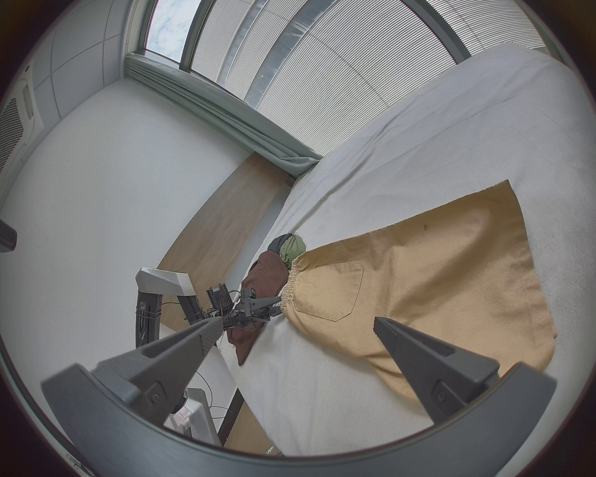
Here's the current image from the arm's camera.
**How far away from the viewer does the point at (x=244, y=323) sit?**
About 372 mm from the camera.

**Tell me the distance from the viewpoint to the point at (x=437, y=306).**
The point at (x=437, y=306) sits about 145 mm away.

**Give the depth of the point at (x=281, y=135) relative to the camera.**
I'd say 1141 mm.

**distance from the point at (x=354, y=111) to the point at (x=258, y=123)?**
Around 729 mm, point to point.

**Which sits in front relative to the camera, the point at (x=284, y=181) or the point at (x=180, y=249)?**
The closer one is the point at (x=180, y=249).

**Would you say the point at (x=258, y=123) or the point at (x=354, y=111) is farther from the camera?**
The point at (x=258, y=123) is the more distant one.

